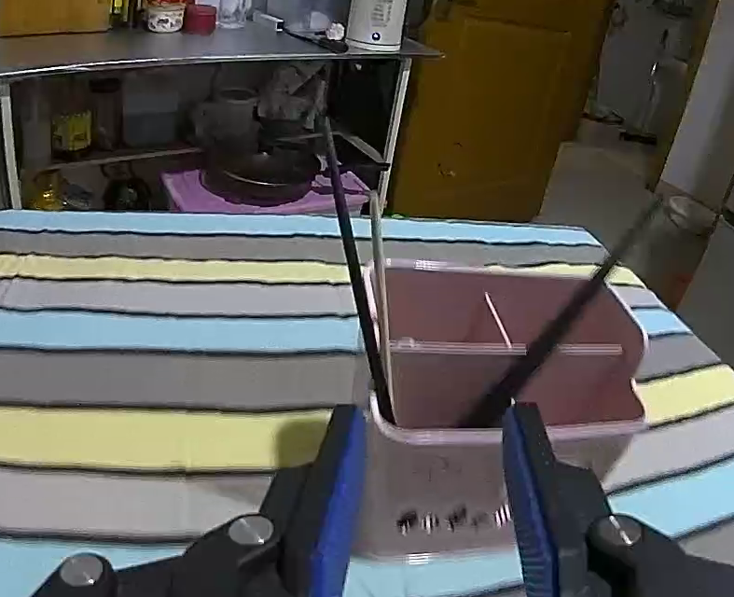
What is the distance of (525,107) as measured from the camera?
192.3 centimetres

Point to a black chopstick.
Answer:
(352, 267)

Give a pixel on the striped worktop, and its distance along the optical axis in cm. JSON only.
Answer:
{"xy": [86, 369], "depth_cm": 38.0}

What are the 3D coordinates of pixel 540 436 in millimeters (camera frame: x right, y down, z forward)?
(33, 27, 106)

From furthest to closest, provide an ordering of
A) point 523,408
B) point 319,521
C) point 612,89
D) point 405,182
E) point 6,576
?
point 612,89, point 405,182, point 6,576, point 523,408, point 319,521

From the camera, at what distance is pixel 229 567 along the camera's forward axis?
74mm

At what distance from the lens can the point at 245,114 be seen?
1.564 m

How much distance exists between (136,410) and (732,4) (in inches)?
124.86

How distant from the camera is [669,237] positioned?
8.084 feet

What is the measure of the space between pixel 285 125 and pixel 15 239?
1204mm

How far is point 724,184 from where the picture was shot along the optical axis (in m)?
2.578

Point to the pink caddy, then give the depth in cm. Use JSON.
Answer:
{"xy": [505, 369], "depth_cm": 28.8}

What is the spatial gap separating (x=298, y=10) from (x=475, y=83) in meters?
0.618

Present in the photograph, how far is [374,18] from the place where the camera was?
1301 mm

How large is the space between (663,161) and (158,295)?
315.0 centimetres

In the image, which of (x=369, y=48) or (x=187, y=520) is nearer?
(x=187, y=520)

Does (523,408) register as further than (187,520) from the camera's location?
No

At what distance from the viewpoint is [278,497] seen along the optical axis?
9.4cm

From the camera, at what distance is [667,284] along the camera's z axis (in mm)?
2093

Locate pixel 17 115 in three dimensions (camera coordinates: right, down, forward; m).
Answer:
(-0.873, -0.430, 1.170)
